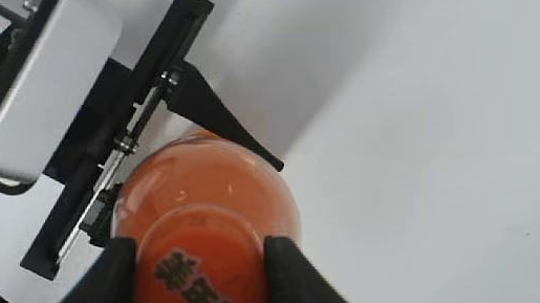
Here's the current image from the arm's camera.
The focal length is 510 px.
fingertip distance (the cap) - 0.016 m
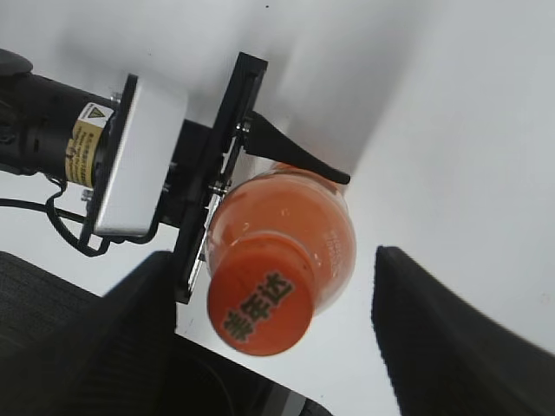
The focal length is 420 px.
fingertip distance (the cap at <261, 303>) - 0.010 m
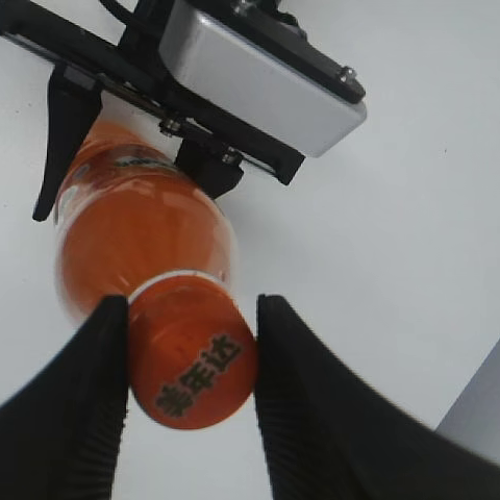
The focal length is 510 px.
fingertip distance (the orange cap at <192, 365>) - 0.012 m
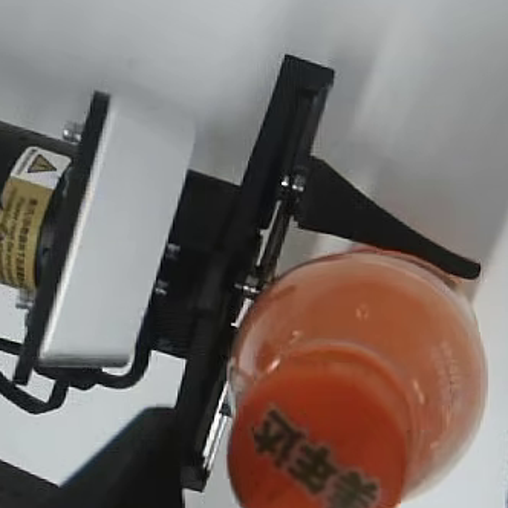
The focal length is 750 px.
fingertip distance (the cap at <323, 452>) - 0.006 m
